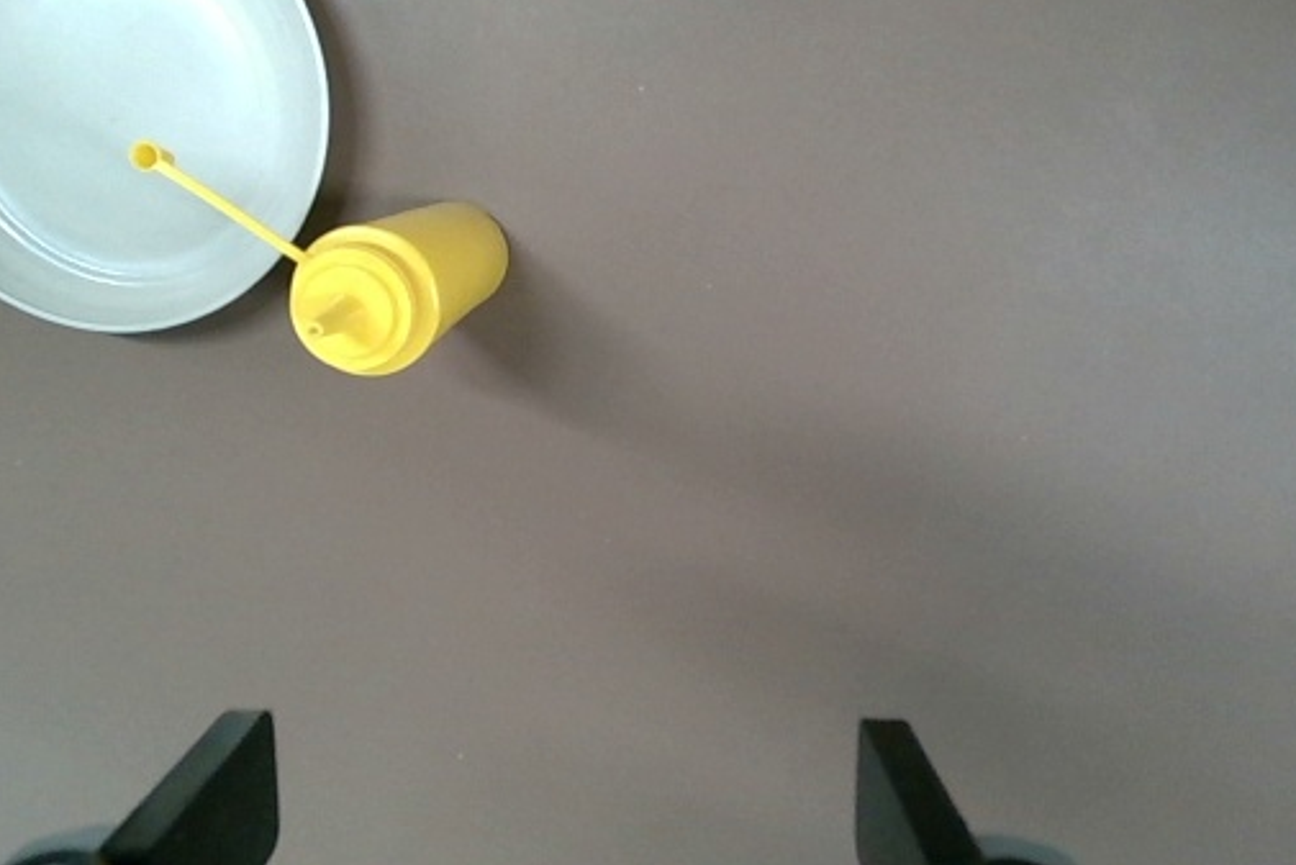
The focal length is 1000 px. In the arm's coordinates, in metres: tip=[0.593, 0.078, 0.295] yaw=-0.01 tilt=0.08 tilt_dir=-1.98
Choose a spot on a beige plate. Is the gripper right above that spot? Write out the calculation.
Beige plate: at (83, 80)
Spot straight below the gripper: (631, 384)
Offset right in the image ~ -0.237 m
Offset up in the image ~ 0.138 m
Image right, in the arm's axes = (cos(yaw), sin(yaw)) = (cos(-0.01), sin(-0.01)) = (1.000, -0.010)
Image up, in the arm's axes = (-sin(yaw), cos(yaw)) = (0.010, 1.000)
Move = offset right * image right + offset up * image up = -0.237 * (1.000, -0.010) + 0.138 * (0.010, 1.000) = (-0.236, 0.140) m
Target = tip + move = (0.593, 0.078) + (-0.236, 0.140) = (0.357, 0.218) m
Length of the move = sqrt((-0.236)**2 + 0.140**2) = 0.274 m
Lined up (within 0.02 m)? 0.274 >= 0.02, so no
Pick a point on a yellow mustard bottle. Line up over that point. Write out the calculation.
Yellow mustard bottle: at (399, 283)
Spot straight below the gripper: (631, 384)
Offset right in the image ~ -0.067 m
Offset up in the image ~ 0.061 m
Image right, in the arm's axes = (cos(yaw), sin(yaw)) = (cos(-0.01), sin(-0.01)) = (1.000, -0.010)
Image up, in the arm's axes = (-sin(yaw), cos(yaw)) = (0.010, 1.000)
Move = offset right * image right + offset up * image up = -0.067 * (1.000, -0.010) + 0.061 * (0.010, 1.000) = (-0.066, 0.062) m
Target = tip + move = (0.593, 0.078) + (-0.066, 0.062) = (0.527, 0.140) m
Length of the move = sqrt((-0.066)**2 + 0.062**2) = 0.091 m
Lined up already (within 0.02 m)? 0.091 >= 0.02, so no
